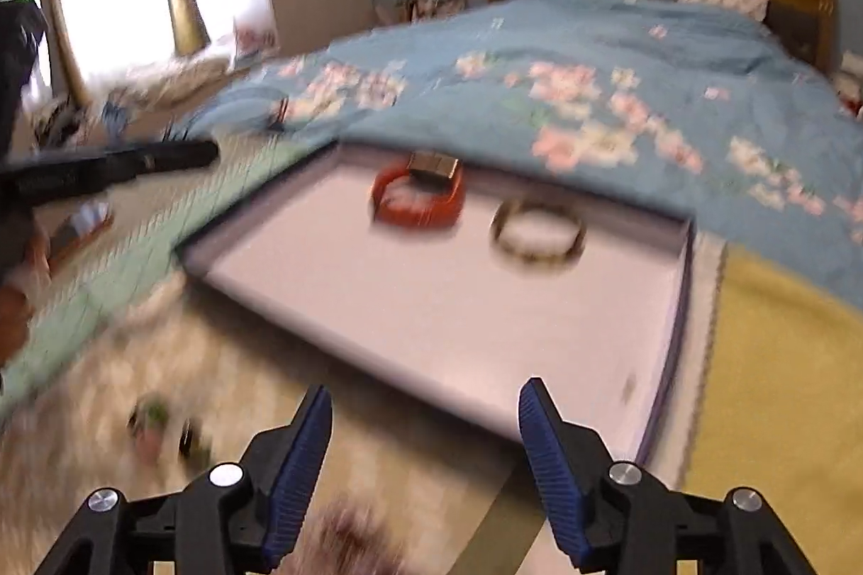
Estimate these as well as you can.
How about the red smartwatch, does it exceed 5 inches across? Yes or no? no
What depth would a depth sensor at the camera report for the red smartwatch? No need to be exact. 12 inches
